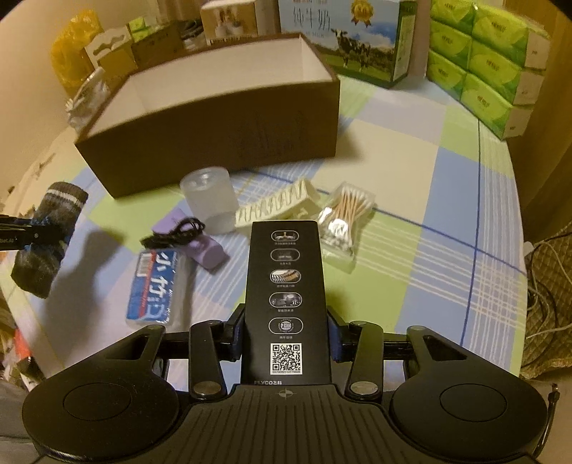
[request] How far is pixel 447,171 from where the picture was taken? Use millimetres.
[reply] 321
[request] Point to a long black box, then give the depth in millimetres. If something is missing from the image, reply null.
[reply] 284,285, 124 mm
